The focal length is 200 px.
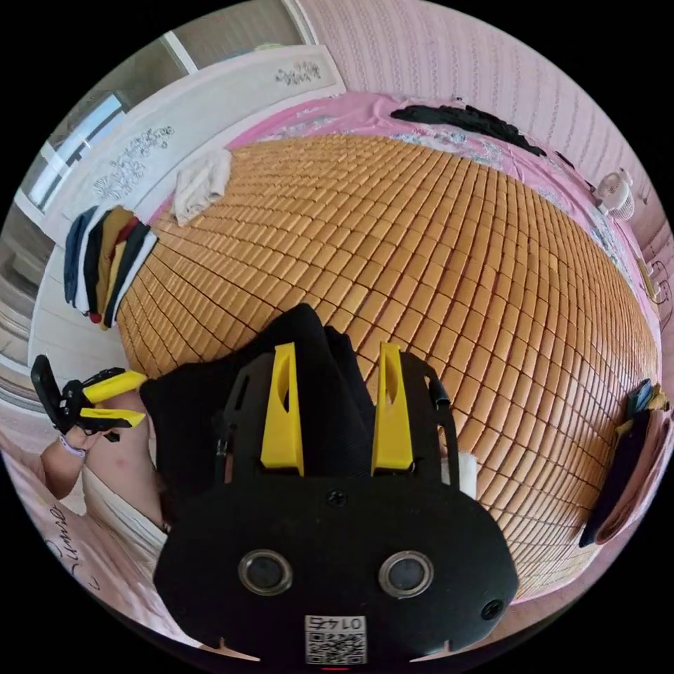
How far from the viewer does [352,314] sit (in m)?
0.204

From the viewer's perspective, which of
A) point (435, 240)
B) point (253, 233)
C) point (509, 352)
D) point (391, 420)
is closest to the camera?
point (391, 420)

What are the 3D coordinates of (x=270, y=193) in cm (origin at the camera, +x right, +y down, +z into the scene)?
(-12.7, -28.7, 29.5)

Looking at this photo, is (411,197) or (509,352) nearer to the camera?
(509,352)

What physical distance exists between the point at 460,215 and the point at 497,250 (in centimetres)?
7.4

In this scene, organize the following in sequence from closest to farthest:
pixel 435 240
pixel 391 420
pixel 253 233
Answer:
1. pixel 391 420
2. pixel 435 240
3. pixel 253 233

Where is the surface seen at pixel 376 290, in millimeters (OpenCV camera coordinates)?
(42, -60, 206)

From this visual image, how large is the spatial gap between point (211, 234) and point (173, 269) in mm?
106

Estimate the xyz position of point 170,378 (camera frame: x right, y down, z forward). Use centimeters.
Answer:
(-23.7, 4.7, 21.7)

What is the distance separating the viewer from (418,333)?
0.186m

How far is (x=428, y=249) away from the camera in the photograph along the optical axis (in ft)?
0.687

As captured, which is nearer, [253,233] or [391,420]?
[391,420]

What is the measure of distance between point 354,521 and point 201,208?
58.3 cm

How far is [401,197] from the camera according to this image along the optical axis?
0.783 feet

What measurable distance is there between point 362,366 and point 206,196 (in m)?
0.520

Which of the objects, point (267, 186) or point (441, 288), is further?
point (267, 186)

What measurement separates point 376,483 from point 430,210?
316 millimetres

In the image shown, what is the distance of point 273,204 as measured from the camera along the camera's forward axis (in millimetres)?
280

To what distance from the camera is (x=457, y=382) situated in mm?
168

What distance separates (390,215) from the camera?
0.231 metres

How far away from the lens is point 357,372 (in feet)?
0.601

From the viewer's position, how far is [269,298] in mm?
226

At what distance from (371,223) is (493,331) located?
0.200 metres
